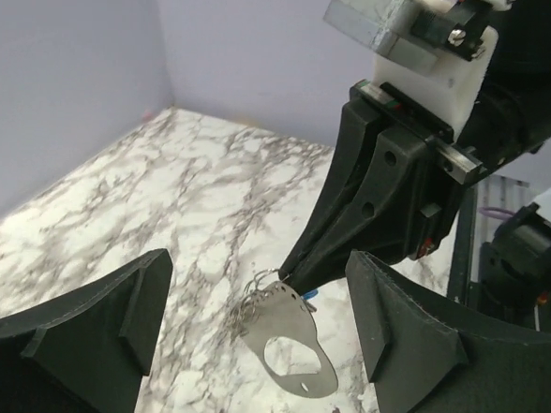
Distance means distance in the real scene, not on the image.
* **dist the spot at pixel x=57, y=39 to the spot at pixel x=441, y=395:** 770 mm.
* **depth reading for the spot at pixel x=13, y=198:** 641 mm.
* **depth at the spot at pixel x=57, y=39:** 634 mm.
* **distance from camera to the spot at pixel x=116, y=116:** 807 mm.
